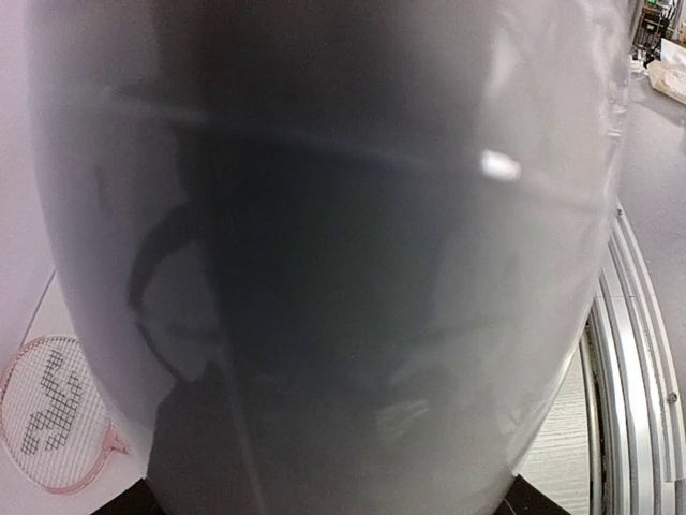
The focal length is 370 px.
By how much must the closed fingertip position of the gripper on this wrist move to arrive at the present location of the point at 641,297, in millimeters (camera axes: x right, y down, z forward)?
(347, -1, 213)

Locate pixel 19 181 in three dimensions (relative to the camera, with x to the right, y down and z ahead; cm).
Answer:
(-47.4, -10.5, 40.5)

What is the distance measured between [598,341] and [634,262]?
0.401 ft

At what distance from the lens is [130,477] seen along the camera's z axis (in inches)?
11.03

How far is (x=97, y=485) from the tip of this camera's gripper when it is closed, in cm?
36.1

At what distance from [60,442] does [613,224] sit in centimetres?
71.8

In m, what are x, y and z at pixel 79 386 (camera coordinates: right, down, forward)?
(-0.299, 0.160, 0.341)

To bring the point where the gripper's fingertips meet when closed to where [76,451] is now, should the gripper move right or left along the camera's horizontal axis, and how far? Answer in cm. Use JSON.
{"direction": "left", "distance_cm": 28.4}

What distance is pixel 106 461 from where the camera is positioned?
0.289 m

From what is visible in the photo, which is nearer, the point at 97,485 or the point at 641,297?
the point at 97,485

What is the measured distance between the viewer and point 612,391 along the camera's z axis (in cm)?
26.4

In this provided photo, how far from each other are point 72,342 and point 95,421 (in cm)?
12.0

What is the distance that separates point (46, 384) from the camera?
0.344 meters

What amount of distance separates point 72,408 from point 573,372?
54.4 cm

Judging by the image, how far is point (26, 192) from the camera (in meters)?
0.420

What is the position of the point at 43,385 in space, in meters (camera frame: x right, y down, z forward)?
(-0.370, 0.172, 0.344)

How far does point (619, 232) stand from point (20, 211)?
83.3 cm

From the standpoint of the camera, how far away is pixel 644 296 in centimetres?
30.5

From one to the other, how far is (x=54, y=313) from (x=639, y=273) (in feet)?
2.495

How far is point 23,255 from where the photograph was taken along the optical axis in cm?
41.9

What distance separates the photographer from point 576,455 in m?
0.244

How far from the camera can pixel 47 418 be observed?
31.7 centimetres
